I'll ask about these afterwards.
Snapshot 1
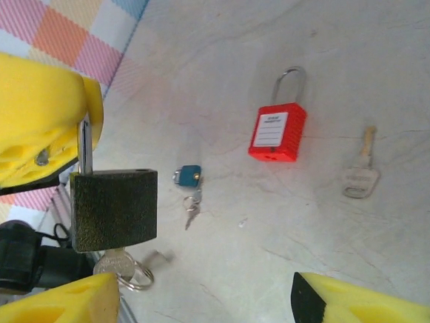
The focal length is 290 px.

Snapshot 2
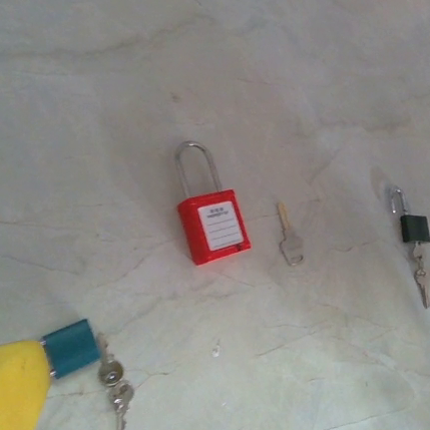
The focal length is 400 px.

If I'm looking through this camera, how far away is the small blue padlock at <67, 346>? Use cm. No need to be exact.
21

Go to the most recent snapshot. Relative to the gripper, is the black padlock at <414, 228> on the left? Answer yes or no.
No.

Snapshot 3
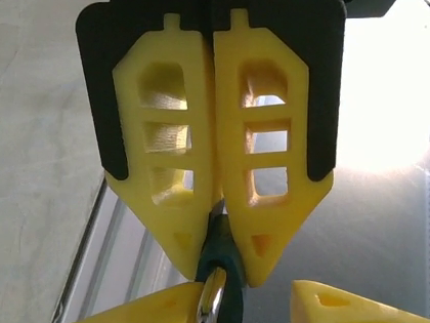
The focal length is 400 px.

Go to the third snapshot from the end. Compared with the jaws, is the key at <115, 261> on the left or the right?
left

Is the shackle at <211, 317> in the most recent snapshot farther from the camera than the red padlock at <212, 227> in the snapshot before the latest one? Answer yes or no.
No.

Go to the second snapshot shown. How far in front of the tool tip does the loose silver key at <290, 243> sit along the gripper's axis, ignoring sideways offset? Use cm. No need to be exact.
21

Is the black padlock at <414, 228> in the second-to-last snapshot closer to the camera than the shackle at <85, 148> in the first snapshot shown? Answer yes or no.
No.

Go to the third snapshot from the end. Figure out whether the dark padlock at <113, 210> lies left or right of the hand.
left

